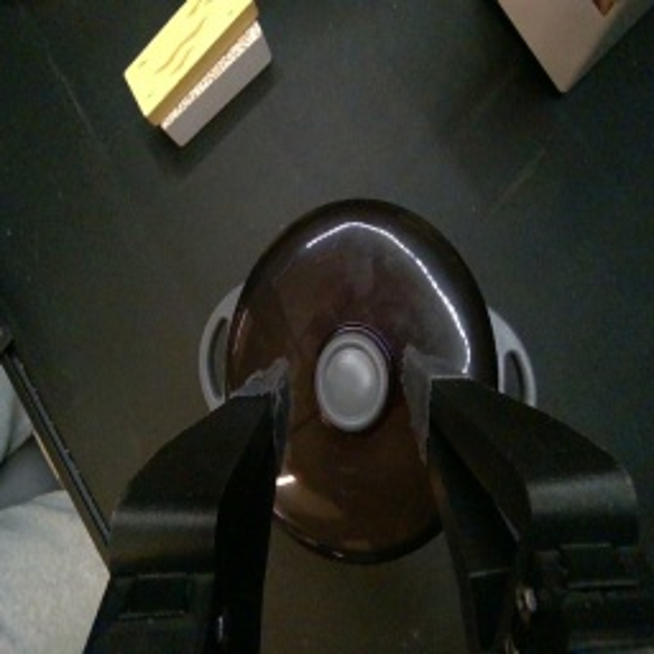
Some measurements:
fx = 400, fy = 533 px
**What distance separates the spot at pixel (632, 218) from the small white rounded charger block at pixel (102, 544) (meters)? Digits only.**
Not visible

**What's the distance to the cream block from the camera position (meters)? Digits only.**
0.220

